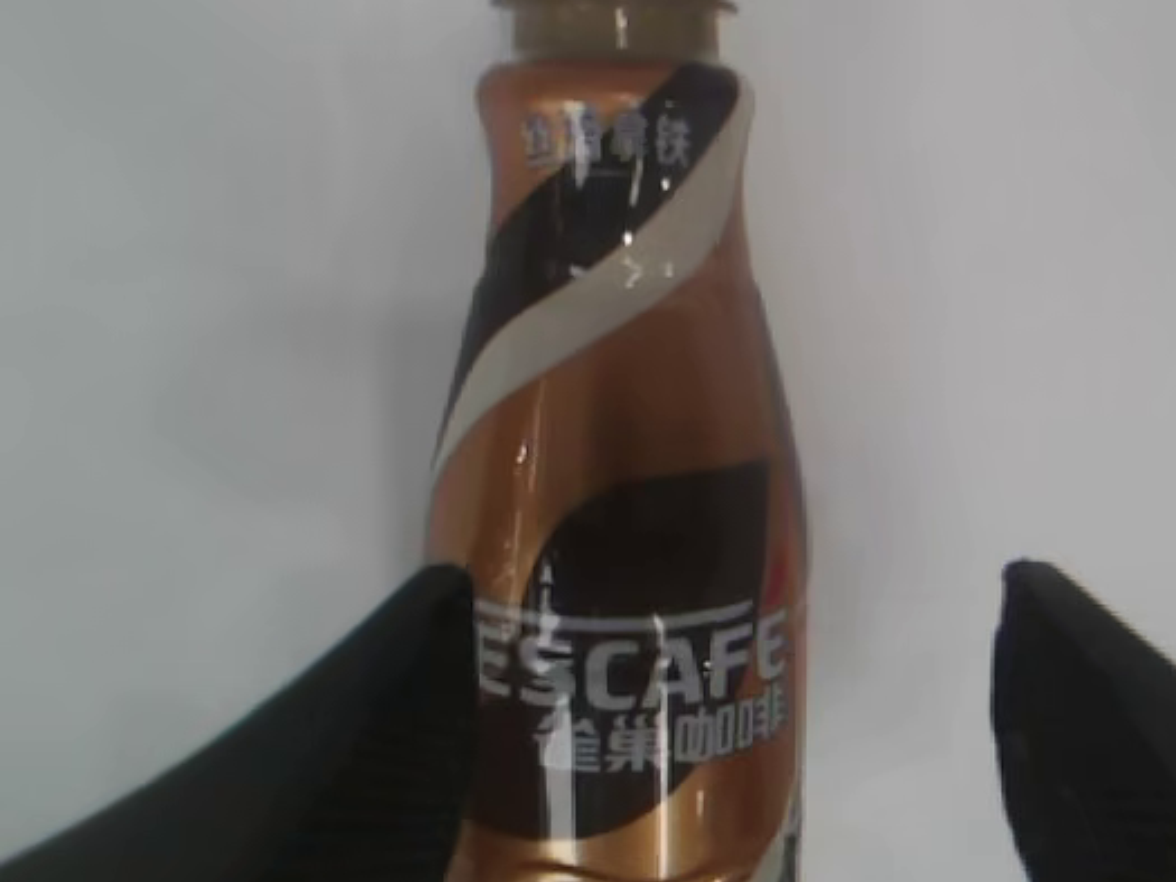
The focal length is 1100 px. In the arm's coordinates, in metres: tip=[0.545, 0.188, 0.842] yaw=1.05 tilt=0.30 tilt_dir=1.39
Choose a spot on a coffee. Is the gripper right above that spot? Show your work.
Coffee: at (617, 524)
Where the gripper would land: (686, 554)
Gap right in the picture ≈ -0.008 m
Gap up in the picture ≈ 0.004 m
Picture right, in the arm's axes = (cos(yaw), sin(yaw)) = (cos(1.05), sin(1.05)) = (0.498, 0.867)
Picture up, in the arm's axes = (-sin(yaw), cos(yaw)) = (-0.867, 0.498)
Move = gap right · picture right + gap up · picture up = -0.008 · (0.498, 0.867) + 0.004 · (-0.867, 0.498) = (-0.007, -0.005) m
Goal = tip + move = (0.545, 0.188) + (-0.007, -0.005) = (0.538, 0.183) m
Length of the move = √((-0.007)² + (-0.005)²) = 0.009 m
Lined up (within 0.02 m)? 0.009 < 0.02, so yes
